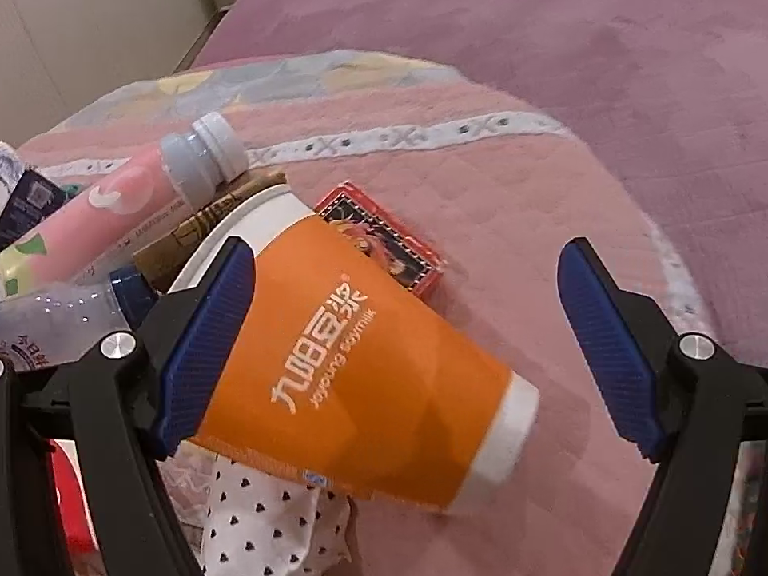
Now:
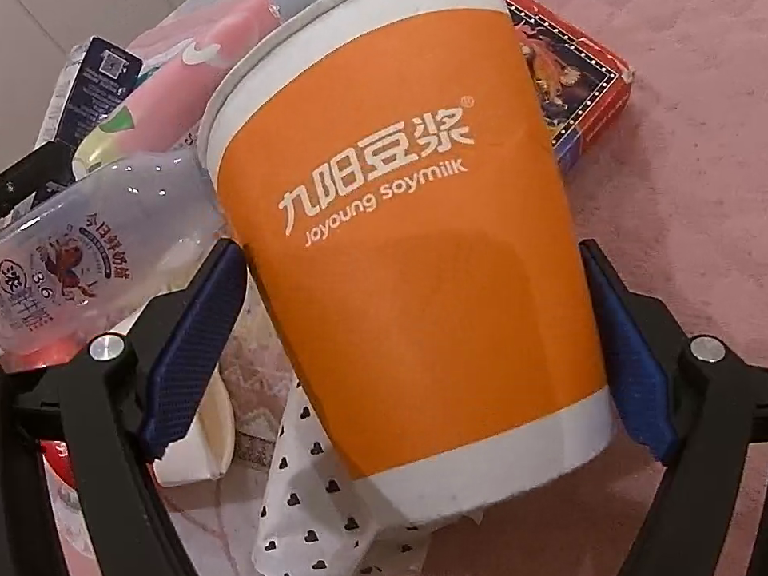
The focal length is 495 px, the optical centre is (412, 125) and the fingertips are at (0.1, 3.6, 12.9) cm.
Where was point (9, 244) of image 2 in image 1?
out of view
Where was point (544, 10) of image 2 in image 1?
[381, 210]
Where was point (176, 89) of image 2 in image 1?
[83, 228]
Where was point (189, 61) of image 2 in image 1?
[94, 203]
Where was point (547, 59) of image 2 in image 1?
[380, 252]
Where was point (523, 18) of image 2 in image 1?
[363, 217]
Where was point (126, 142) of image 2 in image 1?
[39, 266]
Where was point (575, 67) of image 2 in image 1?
[401, 260]
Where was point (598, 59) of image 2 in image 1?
[419, 254]
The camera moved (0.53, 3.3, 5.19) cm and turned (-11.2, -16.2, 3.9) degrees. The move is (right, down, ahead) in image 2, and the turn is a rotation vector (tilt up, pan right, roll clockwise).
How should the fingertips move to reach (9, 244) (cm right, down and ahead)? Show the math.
In image 1: out of view, so can't triangulate
Depth ~ 14.4 cm
Right of the camera ~ -16.1 cm
Down from the camera ~ 4.8 cm
Offset = (right, down, depth) - fingertips = (-16.1, 4.8, 14.4) - (0.1, 3.6, 12.9) = (-16.2, 1.2, 1.5) cm
Between the fingers? no
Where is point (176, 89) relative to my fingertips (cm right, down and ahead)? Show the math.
In image 1: (83, 228)
Lens distortion: too large to triangulate
Depth ~ 20.0 cm
Right of the camera ~ -10.4 cm
Down from the camera ~ -1.6 cm
Offset = (right, down, depth) - fingertips = (-10.4, -1.6, 20.0) - (0.1, 3.6, 12.9) = (-10.5, -5.2, 7.1) cm
Between the fingers? no
